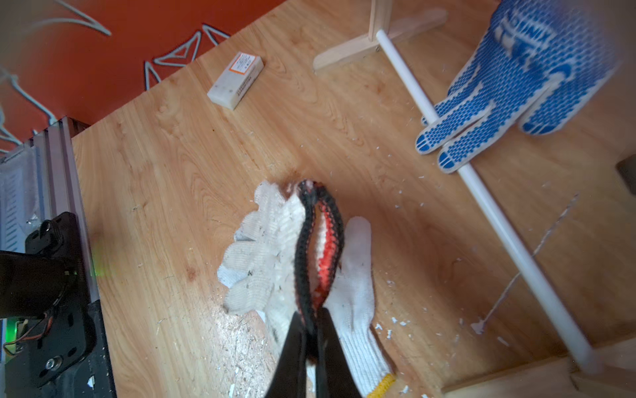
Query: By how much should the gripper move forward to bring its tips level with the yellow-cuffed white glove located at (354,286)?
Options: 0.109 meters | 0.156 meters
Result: 0.109 meters
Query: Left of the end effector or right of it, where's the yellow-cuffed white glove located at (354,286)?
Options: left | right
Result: right
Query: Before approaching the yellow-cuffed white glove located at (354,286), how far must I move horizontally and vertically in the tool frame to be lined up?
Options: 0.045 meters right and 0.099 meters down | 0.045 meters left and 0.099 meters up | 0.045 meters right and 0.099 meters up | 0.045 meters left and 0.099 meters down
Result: 0.045 meters right and 0.099 meters down
